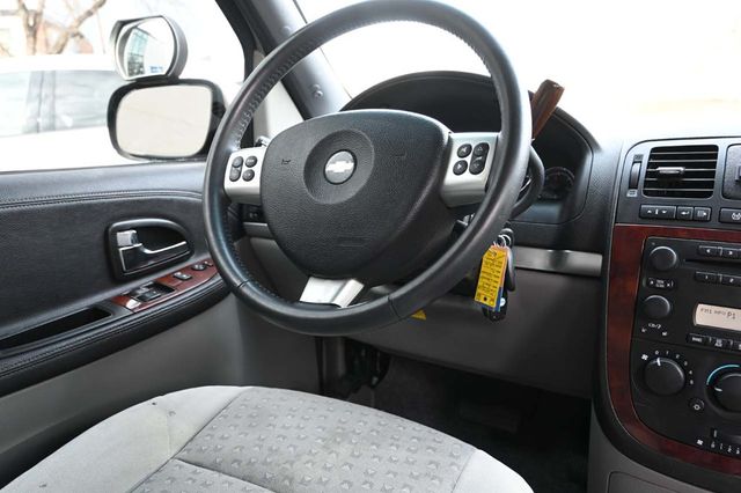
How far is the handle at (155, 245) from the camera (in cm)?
82.0
